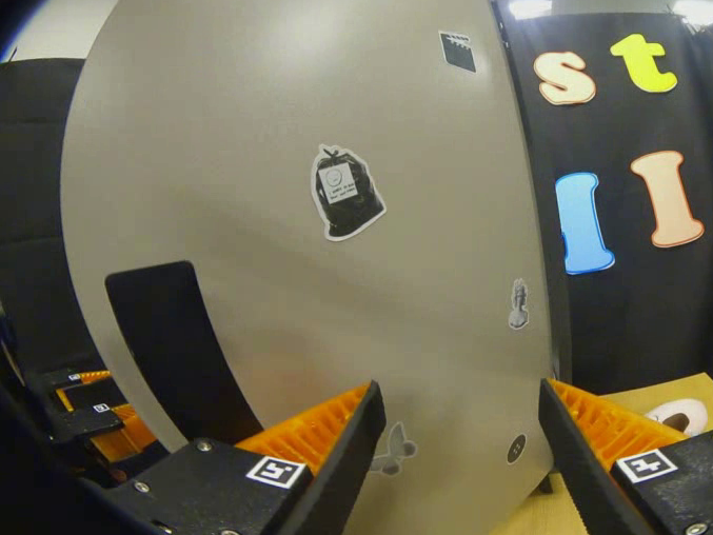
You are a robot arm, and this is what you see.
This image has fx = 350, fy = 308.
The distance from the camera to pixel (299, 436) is 4.2 inches.
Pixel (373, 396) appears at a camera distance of 5.5 inches.
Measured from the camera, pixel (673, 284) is 20.1 inches away.
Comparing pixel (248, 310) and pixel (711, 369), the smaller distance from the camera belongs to pixel (248, 310).
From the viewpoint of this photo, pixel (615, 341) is 23.5 inches away.
